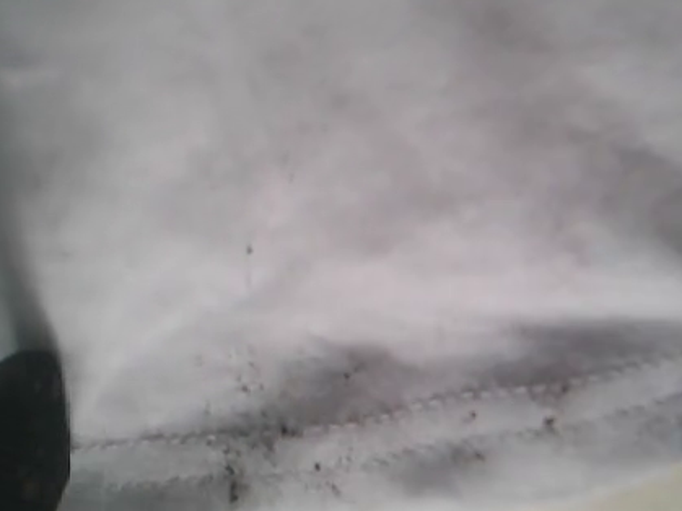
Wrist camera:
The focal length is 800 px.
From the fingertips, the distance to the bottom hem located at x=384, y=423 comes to 0.4 centimeters.
